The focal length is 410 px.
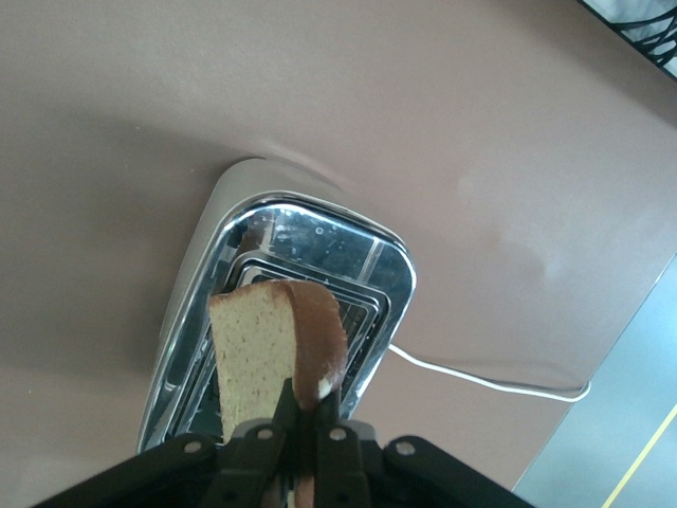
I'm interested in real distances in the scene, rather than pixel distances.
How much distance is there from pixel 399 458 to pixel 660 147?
65.3 cm

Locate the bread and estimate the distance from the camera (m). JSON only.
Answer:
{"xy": [277, 355], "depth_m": 0.167}

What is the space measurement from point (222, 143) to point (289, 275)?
7.69 inches

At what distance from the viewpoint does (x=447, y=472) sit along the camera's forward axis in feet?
0.329

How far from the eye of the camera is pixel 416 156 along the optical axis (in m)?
0.463

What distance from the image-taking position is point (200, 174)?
40.6cm

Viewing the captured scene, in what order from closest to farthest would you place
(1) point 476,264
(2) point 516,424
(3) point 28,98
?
(3) point 28,98 < (1) point 476,264 < (2) point 516,424

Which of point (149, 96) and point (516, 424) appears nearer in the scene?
point (149, 96)

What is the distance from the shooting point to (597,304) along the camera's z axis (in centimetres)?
63.3

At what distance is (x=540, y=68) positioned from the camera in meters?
0.468

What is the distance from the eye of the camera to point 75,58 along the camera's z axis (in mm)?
345

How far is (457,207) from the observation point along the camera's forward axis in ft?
1.650

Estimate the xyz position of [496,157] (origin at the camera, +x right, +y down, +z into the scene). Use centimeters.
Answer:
(18.8, -11.9, 49.3)

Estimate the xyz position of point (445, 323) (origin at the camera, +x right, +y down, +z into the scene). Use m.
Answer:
(0.144, 0.093, 0.564)

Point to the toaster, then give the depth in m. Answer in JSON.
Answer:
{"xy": [309, 239], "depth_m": 0.270}

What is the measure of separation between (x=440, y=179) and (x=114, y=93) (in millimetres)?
345

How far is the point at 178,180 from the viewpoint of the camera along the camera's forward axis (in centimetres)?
40.2

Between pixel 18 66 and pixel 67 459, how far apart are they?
0.423 meters

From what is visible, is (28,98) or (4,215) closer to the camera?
(28,98)
